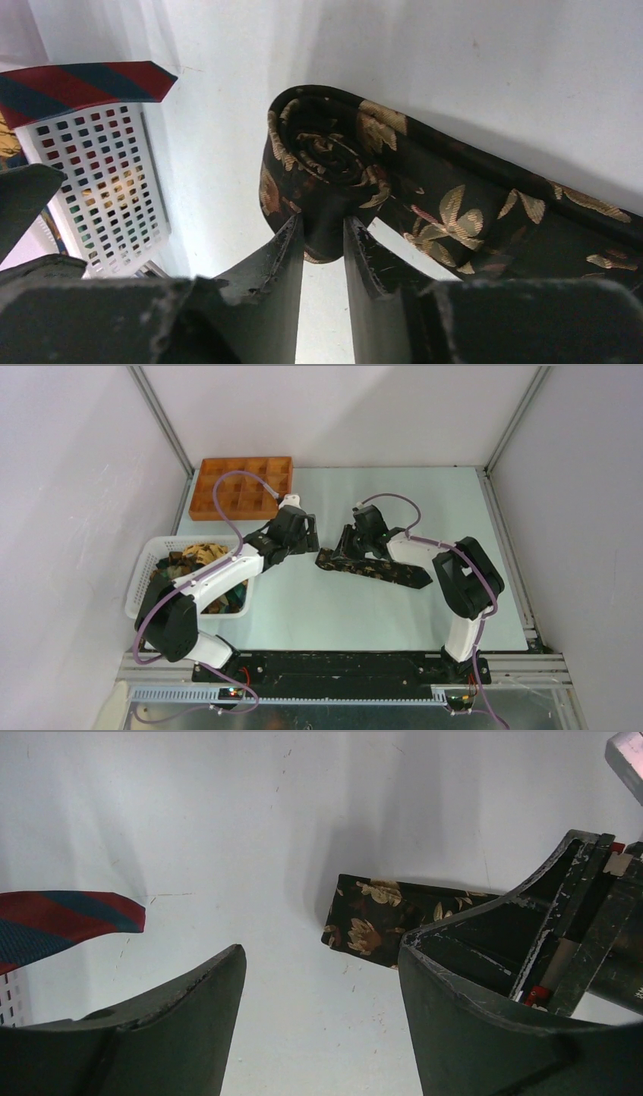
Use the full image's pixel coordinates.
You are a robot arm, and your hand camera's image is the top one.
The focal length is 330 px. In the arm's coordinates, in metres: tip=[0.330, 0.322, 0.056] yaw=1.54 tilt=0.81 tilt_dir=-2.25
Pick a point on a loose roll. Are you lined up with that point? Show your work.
Loose roll: pixel (326, 160)
Going straight down, the gripper lands at: (322, 221)
Error right in the image ~ -0.005 m
Error up in the image ~ 0.026 m
Image right, in the arm's axes = (cos(yaw), sin(yaw)) = (cos(1.54), sin(1.54)) = (0.031, 1.000)
Image up, in the arm's axes = (-sin(yaw), cos(yaw)) = (-1.000, 0.031)
Move = error right * image right + error up * image up = -0.005 * (0.031, 1.000) + 0.026 * (-1.000, 0.031) = (-0.026, -0.004) m
Goal = tip + move = (0.330, 0.322) + (-0.026, -0.004) = (0.304, 0.318) m
Length of the move = sqrt((-0.026)**2 + (-0.004)**2) = 0.026 m
Lined up (within 0.02 m)? 0.026 >= 0.02, so no
